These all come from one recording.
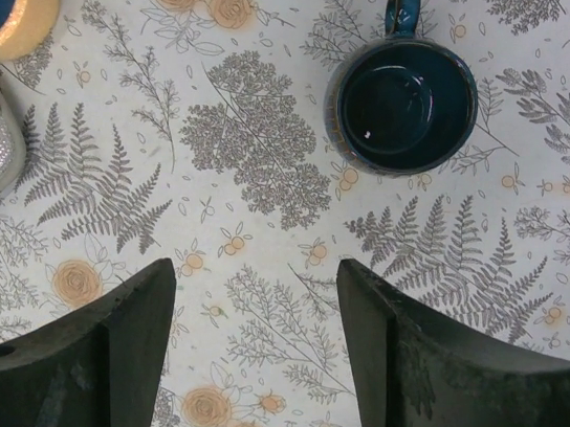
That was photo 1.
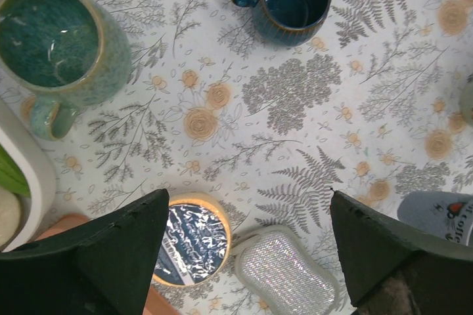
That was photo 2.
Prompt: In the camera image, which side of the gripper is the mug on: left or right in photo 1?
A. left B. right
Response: B. right

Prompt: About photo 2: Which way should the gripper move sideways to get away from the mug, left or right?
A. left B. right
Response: B. right

